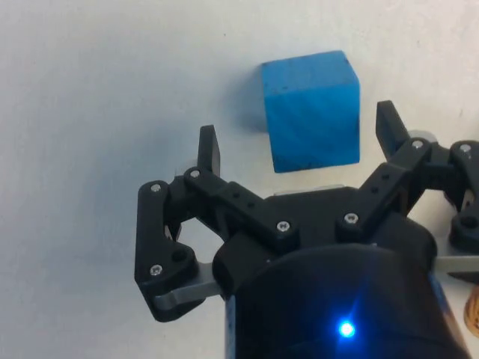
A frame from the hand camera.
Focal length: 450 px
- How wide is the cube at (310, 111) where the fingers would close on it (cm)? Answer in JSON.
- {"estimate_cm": 4.9}
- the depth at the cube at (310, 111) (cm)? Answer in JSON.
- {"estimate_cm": 23.8}
